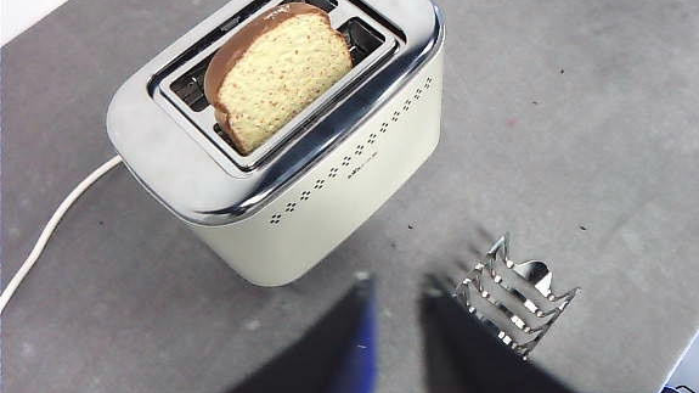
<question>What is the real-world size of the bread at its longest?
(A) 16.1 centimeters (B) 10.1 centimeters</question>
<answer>B</answer>
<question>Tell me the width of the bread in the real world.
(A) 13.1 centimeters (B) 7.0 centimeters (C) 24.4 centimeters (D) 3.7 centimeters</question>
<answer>B</answer>
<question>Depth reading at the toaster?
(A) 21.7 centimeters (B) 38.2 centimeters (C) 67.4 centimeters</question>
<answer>B</answer>
